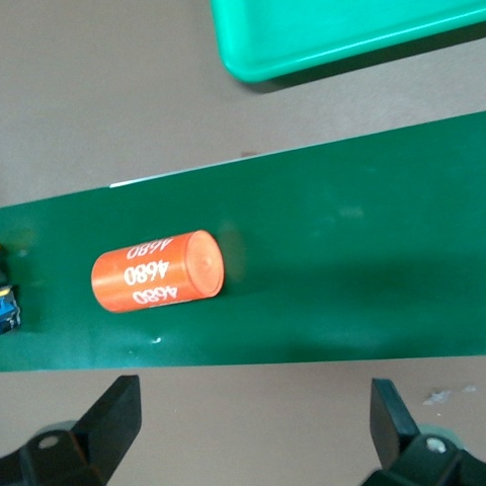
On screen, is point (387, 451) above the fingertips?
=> No.
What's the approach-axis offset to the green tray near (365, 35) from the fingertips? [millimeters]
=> About 149 millimeters, forward only.
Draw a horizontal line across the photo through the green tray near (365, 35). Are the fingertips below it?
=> Yes.
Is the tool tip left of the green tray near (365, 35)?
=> Yes.
